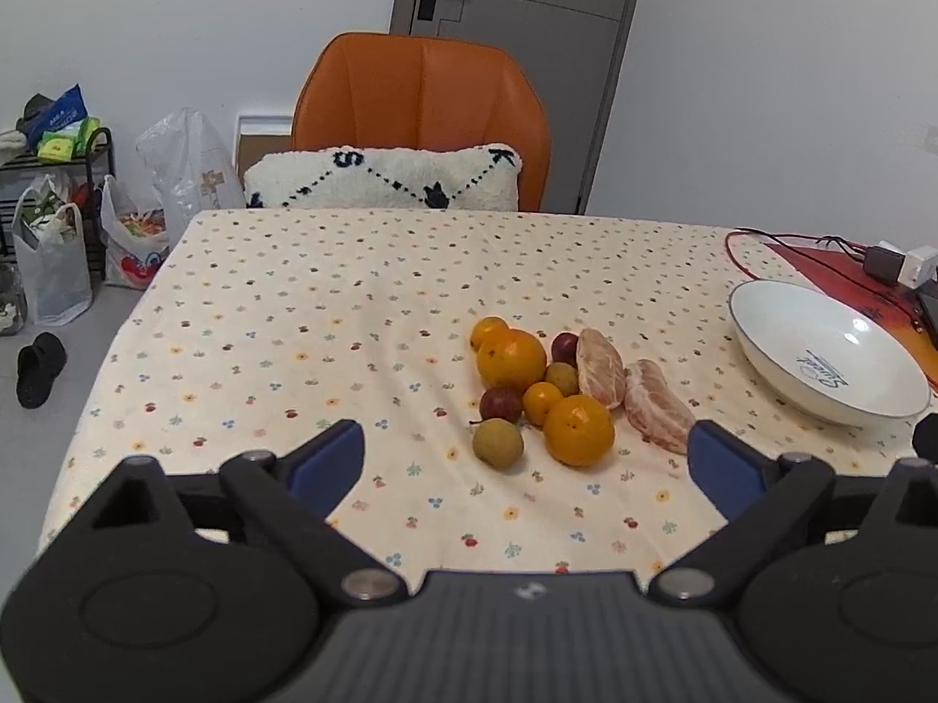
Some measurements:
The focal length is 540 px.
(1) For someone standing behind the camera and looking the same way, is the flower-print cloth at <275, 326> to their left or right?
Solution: Left.
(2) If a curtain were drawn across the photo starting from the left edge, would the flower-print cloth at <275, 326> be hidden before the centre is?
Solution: Yes.
